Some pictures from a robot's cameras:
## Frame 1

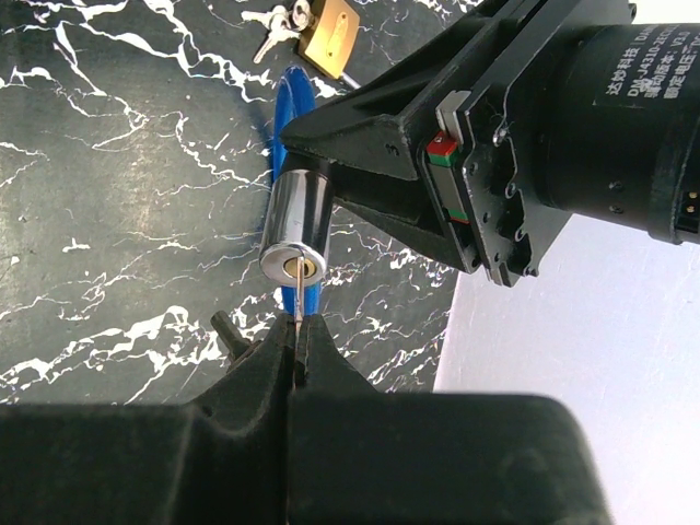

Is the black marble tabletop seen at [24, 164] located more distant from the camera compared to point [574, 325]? No.
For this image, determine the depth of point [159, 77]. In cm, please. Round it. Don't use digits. Thirty centimetres.
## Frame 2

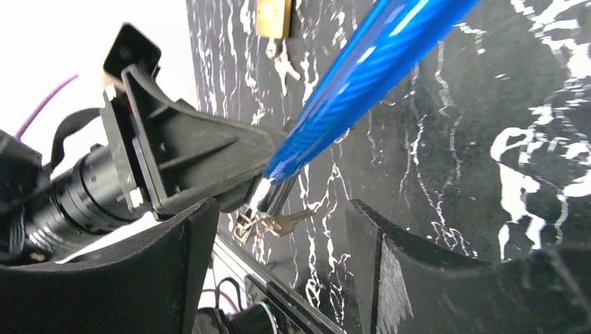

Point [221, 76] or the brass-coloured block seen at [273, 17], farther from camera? Point [221, 76].
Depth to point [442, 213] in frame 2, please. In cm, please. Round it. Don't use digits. Twenty centimetres.
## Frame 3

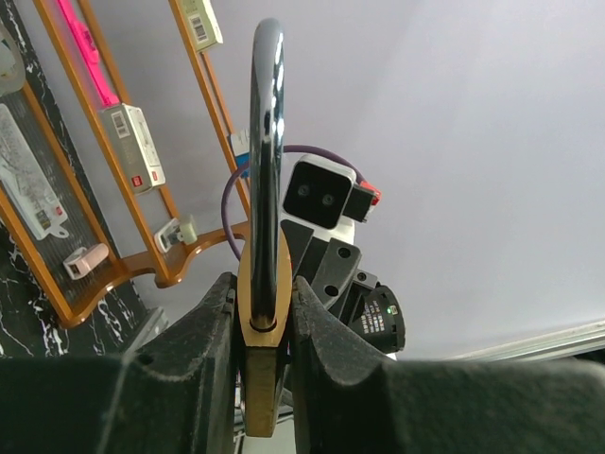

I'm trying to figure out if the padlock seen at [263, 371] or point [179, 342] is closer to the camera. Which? Point [179, 342].
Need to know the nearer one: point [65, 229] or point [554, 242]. Point [65, 229].
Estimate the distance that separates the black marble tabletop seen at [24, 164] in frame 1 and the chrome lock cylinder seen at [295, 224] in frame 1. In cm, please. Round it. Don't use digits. Nineteen centimetres.
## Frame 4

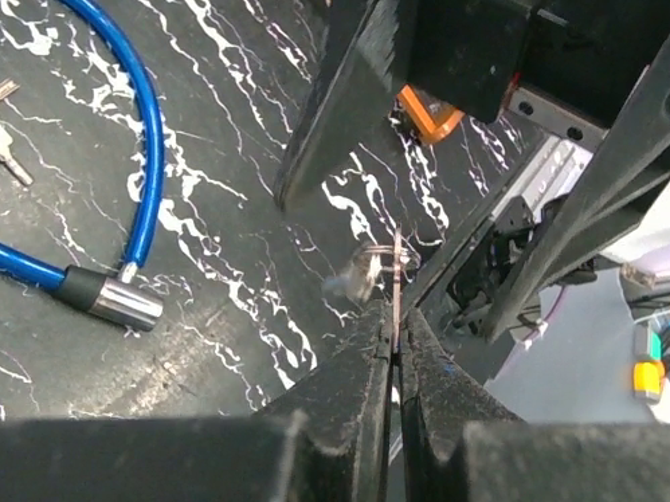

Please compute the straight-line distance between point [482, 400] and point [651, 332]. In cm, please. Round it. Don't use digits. Ninety-three centimetres.
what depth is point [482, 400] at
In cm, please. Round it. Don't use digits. Eight centimetres.
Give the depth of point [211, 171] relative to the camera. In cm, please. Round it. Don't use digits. Forty-six centimetres.
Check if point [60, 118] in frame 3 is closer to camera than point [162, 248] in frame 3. No.
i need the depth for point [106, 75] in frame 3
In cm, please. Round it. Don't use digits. Fifty-six centimetres.
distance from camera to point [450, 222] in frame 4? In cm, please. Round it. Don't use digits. Sixty-three centimetres.
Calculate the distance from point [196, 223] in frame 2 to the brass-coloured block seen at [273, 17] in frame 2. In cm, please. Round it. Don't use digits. Twenty-seven centimetres.
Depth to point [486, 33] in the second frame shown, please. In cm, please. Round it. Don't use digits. Sixteen centimetres.
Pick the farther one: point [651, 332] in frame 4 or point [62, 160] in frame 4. Point [651, 332] in frame 4.
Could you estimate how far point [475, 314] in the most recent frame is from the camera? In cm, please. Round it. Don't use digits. Sixty centimetres.
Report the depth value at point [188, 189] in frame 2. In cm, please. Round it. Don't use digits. Seventeen centimetres.
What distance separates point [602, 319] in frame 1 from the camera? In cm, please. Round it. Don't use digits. Sixty-five centimetres.
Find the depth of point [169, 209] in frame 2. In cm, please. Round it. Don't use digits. Seventeen centimetres.
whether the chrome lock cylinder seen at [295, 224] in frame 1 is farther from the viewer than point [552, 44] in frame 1 Yes.
